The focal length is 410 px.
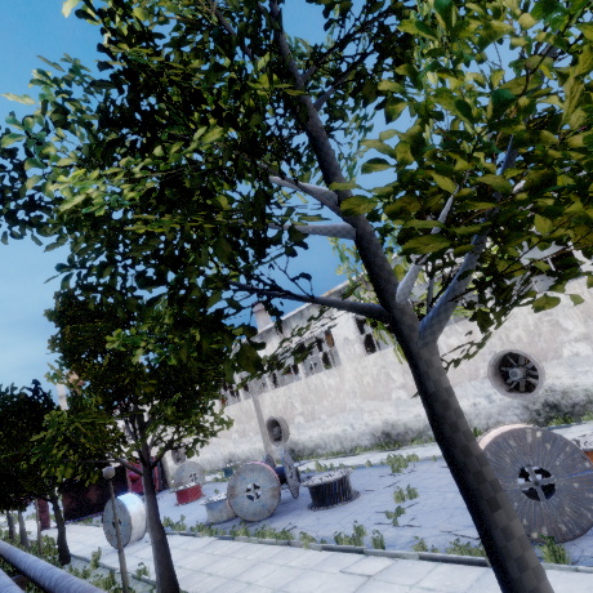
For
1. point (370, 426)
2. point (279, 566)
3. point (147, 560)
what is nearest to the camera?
point (279, 566)

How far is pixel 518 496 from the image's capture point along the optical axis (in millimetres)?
8474

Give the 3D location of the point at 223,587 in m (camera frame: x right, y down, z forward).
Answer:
(-1.86, 7.22, 10.28)

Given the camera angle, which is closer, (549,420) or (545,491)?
(545,491)

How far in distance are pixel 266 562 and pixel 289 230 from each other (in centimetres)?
1063

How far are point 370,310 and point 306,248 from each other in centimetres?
88

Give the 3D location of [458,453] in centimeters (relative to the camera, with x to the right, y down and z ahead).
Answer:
(123, 120, 333)

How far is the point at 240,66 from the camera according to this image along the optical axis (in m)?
2.65

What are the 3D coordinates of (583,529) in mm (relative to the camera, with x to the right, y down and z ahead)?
(5225, 4276, 8165)

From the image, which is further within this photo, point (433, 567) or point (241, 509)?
point (241, 509)

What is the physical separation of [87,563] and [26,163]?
1898 cm

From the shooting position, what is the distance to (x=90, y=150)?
3949 mm

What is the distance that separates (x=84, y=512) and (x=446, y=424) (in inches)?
1497

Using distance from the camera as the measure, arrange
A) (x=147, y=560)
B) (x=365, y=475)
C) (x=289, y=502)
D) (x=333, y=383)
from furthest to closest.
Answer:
1. (x=333, y=383)
2. (x=365, y=475)
3. (x=289, y=502)
4. (x=147, y=560)

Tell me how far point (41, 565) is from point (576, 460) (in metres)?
14.4

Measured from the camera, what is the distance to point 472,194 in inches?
109

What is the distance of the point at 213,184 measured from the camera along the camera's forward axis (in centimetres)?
380

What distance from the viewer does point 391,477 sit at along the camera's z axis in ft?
56.9

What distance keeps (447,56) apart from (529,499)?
8578 mm

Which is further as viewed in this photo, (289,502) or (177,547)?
(289,502)

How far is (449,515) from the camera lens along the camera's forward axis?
11256 millimetres

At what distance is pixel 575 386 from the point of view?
711 inches

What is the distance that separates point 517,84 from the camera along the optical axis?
8.13 ft
